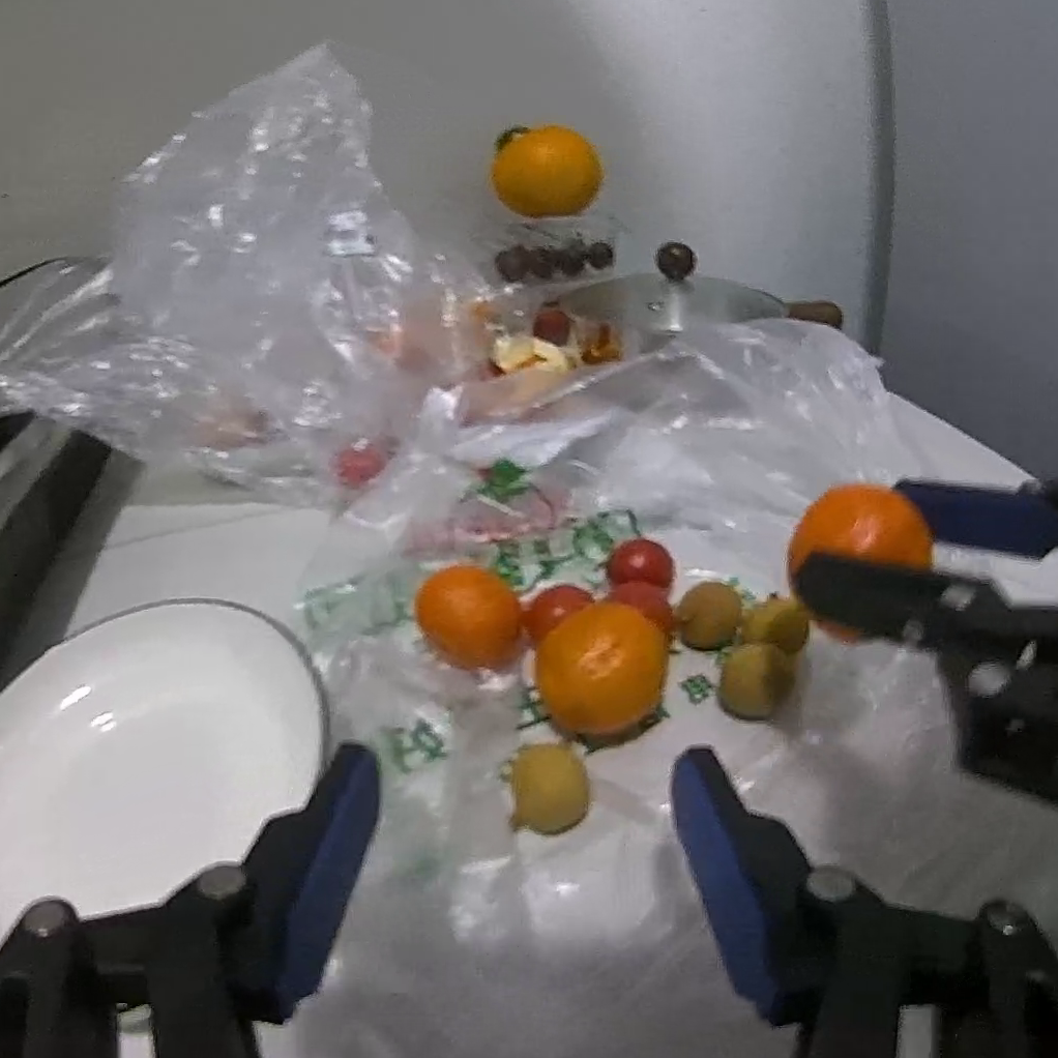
A puck slides from the plastic bag at (268,327) horizontally toward the left border of the image. Will it go over the image's central vertical line? Answer in JSON.

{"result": "no"}

If you read the photo like a line of Hebrew text, does the plastic bag at (268,327) come before or after the middle? Answer in JSON.

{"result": "after"}

Moving the white plate at (142,753) which way, right or left, would make it less off-centre in the picture? Answer in JSON.

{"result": "right"}

